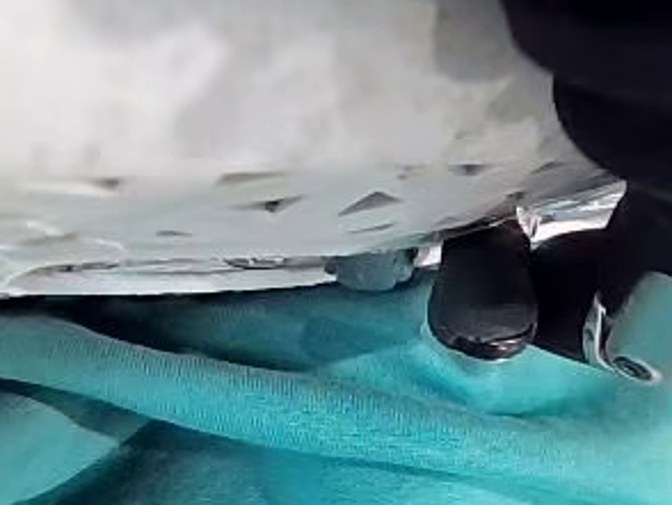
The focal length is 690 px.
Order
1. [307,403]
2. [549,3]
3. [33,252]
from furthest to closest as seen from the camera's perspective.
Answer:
[307,403]
[33,252]
[549,3]

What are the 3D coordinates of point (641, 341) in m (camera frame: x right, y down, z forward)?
(0.043, 0.013, 0.094)

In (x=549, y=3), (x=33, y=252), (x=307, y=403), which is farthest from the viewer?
(x=307, y=403)

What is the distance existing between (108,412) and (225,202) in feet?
0.203

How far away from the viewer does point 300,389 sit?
0.359 ft

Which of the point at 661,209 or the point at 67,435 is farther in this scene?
the point at 67,435

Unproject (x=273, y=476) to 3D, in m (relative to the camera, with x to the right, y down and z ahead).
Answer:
(-0.010, 0.036, 0.114)

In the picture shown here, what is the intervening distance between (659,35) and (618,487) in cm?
9.1

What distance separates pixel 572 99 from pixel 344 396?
0.061 m

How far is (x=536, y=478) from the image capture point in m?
0.111

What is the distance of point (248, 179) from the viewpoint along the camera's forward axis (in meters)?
0.064

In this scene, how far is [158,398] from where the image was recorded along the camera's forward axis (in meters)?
0.111

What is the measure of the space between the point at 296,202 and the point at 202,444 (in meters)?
0.059

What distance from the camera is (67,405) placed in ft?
0.385

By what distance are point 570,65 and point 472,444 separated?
67 mm

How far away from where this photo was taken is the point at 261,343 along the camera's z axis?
124mm

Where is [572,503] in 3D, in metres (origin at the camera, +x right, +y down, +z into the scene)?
(0.041, 0.043, 0.116)

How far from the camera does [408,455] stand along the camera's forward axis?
0.107 m

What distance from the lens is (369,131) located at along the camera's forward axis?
0.064m

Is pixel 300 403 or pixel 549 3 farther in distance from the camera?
pixel 300 403

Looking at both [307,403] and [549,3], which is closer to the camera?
[549,3]

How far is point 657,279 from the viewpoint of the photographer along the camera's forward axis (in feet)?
0.274
